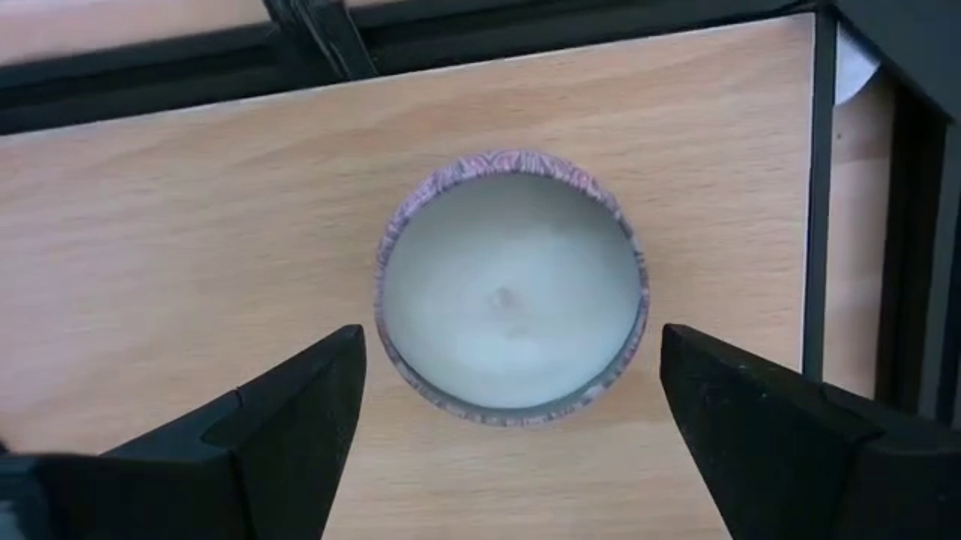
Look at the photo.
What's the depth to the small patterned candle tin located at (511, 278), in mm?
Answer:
Roughly 113 mm.
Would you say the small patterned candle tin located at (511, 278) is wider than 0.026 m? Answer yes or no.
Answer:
Yes
